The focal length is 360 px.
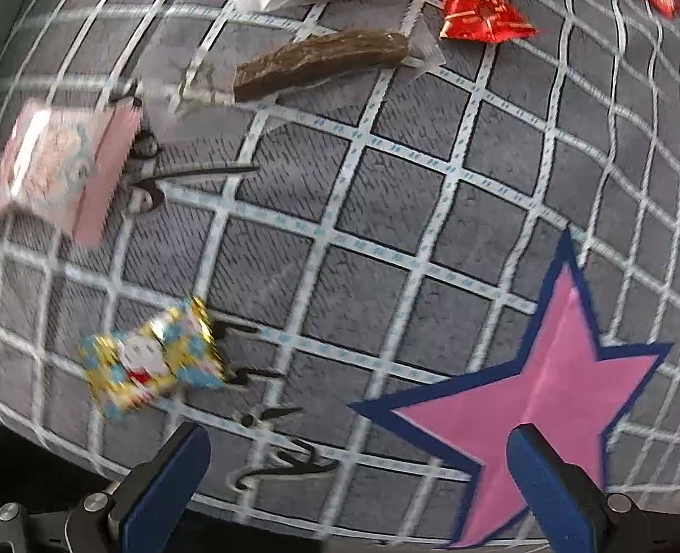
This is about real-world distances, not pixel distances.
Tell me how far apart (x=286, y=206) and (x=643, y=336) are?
0.784 ft

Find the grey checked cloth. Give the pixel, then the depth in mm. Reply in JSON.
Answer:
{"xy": [412, 202], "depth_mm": 146}

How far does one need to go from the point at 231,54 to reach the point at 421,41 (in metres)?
0.084

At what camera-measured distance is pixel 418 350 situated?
15.5cm

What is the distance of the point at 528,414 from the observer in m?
0.168

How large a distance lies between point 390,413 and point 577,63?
226 millimetres

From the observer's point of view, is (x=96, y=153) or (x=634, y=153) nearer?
(x=96, y=153)

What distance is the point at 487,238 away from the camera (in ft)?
0.503

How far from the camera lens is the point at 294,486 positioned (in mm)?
151

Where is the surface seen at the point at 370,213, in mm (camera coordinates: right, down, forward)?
(12, -26, 144)

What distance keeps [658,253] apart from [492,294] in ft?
0.495

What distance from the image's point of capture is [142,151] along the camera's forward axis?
12.8 cm

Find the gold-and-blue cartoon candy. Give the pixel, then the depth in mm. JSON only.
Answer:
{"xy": [152, 369], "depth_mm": 136}

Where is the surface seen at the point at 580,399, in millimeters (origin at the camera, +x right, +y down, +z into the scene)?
(146, 71, 173)

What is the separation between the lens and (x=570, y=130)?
0.155 metres

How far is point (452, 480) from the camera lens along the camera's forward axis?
0.165 meters

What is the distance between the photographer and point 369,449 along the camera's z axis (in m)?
0.155
